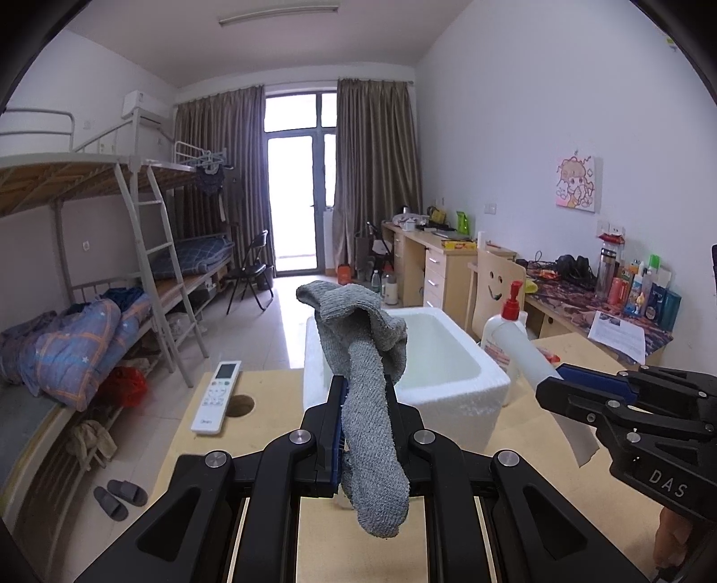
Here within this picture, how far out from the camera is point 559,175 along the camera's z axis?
1.118 metres

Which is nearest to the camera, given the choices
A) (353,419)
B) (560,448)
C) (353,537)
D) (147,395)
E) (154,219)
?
(353,419)

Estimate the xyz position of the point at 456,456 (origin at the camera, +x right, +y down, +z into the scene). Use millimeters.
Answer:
(28, 42, 70)

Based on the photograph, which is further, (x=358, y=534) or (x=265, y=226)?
(x=265, y=226)

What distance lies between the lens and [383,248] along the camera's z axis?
297.4 cm

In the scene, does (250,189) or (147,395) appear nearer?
(147,395)

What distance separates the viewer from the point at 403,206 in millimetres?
3365

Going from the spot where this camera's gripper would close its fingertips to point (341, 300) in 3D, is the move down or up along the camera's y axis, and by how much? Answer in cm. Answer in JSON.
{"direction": "up", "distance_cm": 4.0}

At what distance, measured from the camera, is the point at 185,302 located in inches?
65.53

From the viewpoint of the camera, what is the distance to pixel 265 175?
10.154 feet

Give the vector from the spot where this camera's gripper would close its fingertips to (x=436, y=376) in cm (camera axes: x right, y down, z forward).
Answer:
(9.5, 4.6, 20.3)

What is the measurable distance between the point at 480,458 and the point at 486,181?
2.325 m

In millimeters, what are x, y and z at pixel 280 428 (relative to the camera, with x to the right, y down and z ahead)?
(-117, 169, 368)

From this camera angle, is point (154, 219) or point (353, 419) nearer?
point (353, 419)

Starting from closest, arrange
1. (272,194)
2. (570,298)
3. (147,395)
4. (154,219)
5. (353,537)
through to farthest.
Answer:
1. (353,537)
2. (570,298)
3. (147,395)
4. (154,219)
5. (272,194)

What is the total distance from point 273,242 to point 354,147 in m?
1.647

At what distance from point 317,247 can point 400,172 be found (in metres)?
1.511

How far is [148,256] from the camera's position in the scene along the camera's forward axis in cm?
246.3

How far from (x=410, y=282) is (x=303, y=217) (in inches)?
72.38

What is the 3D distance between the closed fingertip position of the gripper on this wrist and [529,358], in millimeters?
104

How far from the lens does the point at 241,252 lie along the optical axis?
3.308 meters

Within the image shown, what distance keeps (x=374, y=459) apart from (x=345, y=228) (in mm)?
3524

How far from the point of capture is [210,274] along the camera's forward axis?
2539 millimetres

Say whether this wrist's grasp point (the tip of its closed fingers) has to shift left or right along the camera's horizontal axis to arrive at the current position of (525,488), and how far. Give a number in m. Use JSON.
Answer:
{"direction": "right", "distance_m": 0.044}

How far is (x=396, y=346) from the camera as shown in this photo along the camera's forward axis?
0.136 metres

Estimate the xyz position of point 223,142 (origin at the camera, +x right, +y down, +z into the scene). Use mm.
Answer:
(-1777, -2201, 2751)

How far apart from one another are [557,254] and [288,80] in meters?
3.696
